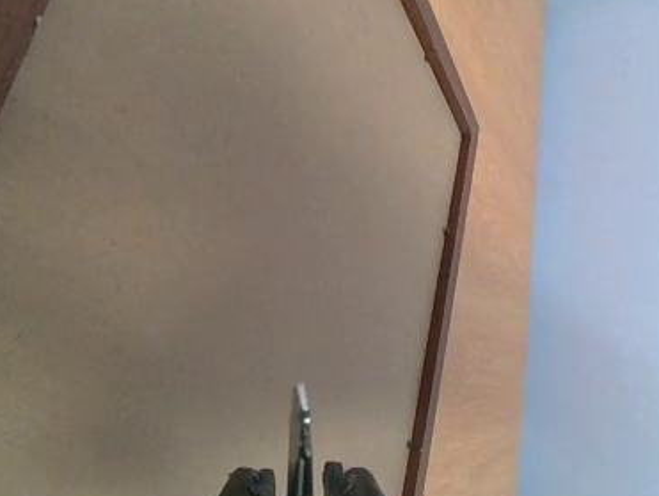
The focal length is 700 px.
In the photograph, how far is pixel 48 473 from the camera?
166mm

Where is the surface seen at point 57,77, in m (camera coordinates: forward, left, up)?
(0.169, 0.067, 0.042)

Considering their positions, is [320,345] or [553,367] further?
[553,367]

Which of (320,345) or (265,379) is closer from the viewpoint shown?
(265,379)

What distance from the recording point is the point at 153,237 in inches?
7.92

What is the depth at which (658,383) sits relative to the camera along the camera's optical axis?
0.69 meters

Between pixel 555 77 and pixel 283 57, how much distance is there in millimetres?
612

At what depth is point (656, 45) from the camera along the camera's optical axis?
2.501 feet

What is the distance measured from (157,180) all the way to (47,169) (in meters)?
0.04

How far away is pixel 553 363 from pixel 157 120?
24.57 inches

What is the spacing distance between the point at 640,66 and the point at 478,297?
0.38 m

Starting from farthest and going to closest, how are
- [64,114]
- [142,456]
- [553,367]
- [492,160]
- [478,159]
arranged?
[553,367], [492,160], [478,159], [142,456], [64,114]

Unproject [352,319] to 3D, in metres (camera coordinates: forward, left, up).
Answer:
(0.327, -0.010, -0.033)

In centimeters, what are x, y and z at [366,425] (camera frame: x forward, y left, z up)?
(34.3, -1.8, -8.8)

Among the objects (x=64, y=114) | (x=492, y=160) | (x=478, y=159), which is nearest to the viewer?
(x=64, y=114)

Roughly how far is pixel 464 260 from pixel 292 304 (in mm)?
263

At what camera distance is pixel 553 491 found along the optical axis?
2.333 ft

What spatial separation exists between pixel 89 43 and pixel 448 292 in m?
0.31

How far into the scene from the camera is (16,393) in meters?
0.16

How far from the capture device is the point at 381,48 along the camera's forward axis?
14.04 inches

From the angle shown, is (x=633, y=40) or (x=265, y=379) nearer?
(x=265, y=379)

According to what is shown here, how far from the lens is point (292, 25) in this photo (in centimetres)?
27.4

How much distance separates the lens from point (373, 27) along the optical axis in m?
0.35
